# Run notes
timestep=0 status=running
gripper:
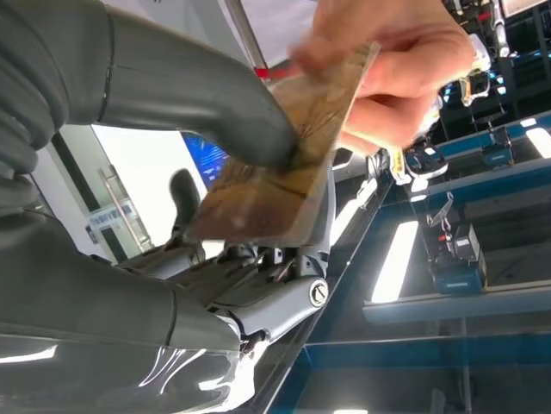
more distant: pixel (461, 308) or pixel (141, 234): pixel (141, 234)
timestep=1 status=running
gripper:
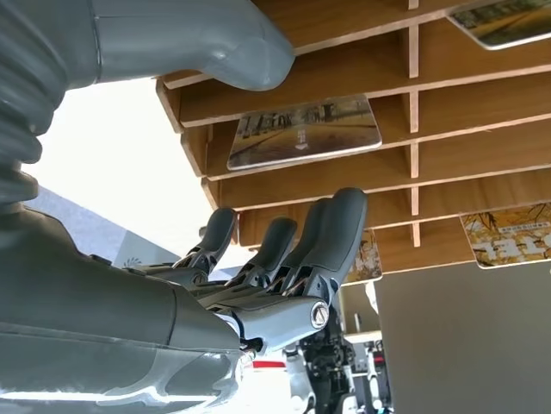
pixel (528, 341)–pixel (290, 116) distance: 0.9 ft
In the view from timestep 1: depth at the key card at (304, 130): 0.5 ft
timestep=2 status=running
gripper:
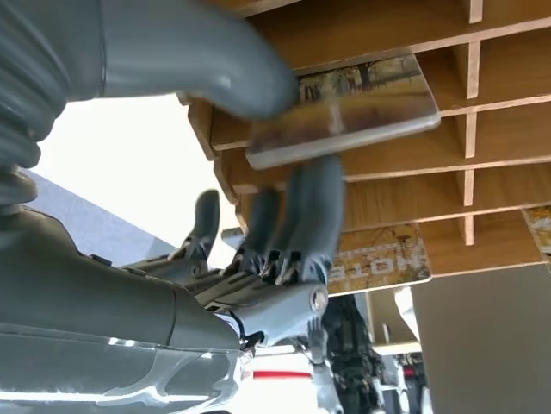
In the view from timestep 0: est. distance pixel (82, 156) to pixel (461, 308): 9.8 ft
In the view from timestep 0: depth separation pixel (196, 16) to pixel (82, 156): 5.7 ft
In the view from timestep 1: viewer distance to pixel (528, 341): 0.9 ft
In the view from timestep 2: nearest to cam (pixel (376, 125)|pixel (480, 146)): pixel (376, 125)
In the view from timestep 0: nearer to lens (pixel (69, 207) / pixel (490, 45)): pixel (69, 207)
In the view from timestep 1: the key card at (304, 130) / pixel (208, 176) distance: 0.2 ft
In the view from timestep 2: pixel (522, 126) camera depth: 0.5 ft
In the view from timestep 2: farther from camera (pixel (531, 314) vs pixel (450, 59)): pixel (531, 314)
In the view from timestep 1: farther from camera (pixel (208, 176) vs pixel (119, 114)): pixel (119, 114)
